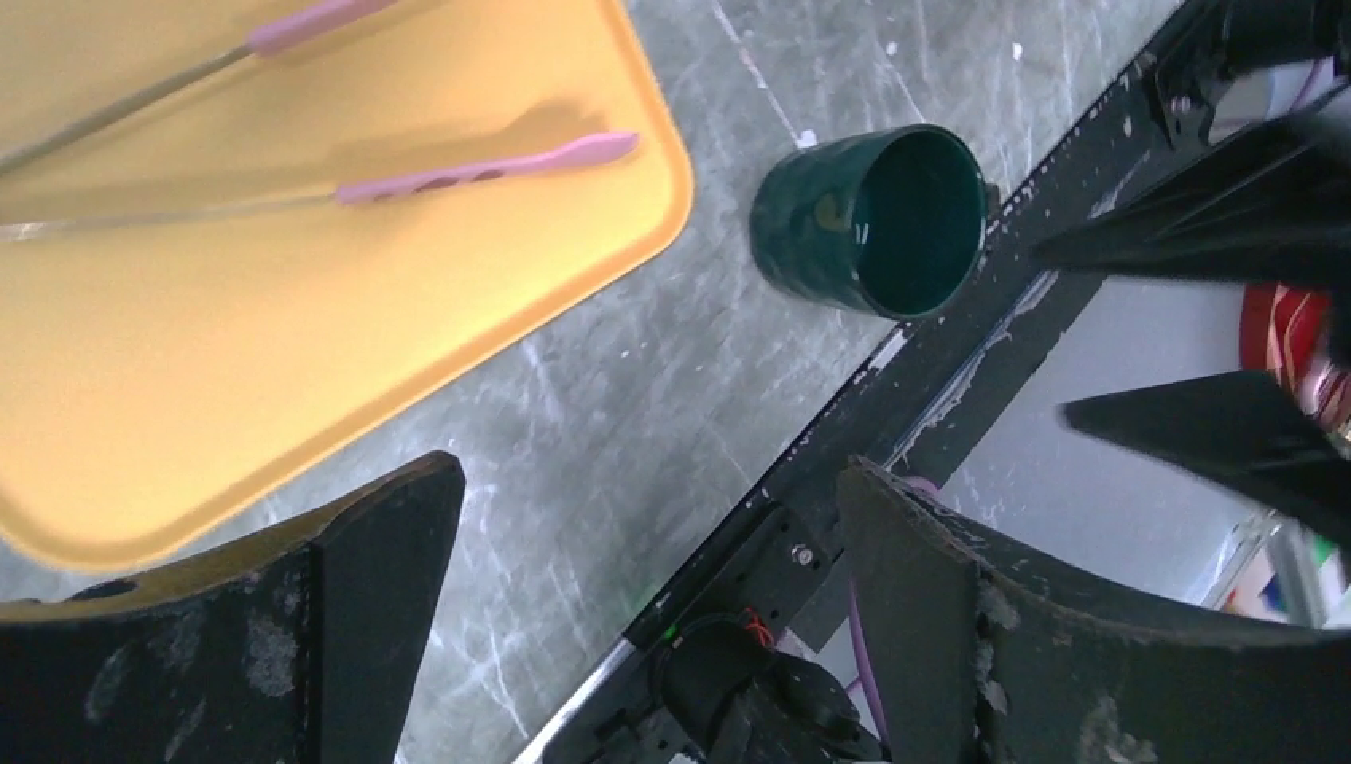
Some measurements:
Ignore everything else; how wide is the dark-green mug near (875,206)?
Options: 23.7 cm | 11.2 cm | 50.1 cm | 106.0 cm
11.2 cm
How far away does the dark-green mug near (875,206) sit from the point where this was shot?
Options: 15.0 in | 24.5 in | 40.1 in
15.0 in
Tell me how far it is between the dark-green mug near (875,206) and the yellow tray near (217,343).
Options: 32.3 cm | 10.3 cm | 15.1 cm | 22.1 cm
32.3 cm
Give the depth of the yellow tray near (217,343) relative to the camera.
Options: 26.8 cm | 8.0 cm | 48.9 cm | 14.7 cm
26.8 cm
